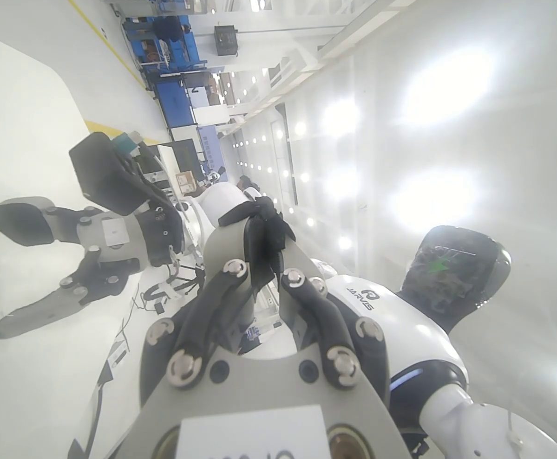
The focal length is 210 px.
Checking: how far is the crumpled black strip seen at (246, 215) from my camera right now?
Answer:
0.13 m.
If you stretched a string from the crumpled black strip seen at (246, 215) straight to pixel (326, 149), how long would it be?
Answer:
4.72 m.
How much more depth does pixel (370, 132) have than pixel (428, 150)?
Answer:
0.70 m.
